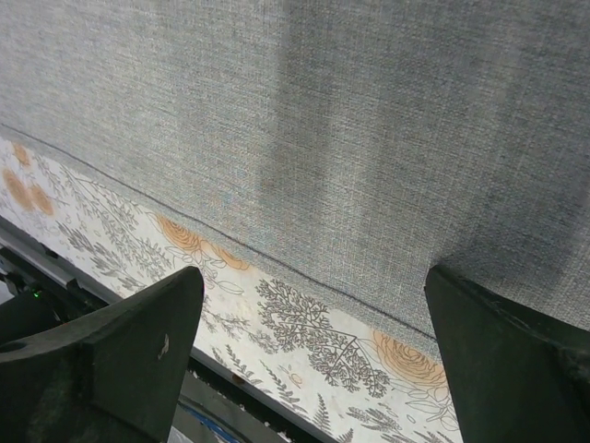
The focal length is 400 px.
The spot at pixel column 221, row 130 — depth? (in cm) 17.9 centimeters
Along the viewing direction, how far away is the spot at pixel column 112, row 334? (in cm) 8.7 centimeters
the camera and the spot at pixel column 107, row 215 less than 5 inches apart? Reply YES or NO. NO
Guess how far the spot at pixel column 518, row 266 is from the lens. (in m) 0.128 meters
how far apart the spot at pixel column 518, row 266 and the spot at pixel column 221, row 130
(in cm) 13.0 centimeters
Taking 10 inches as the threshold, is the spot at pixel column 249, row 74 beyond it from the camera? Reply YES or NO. NO
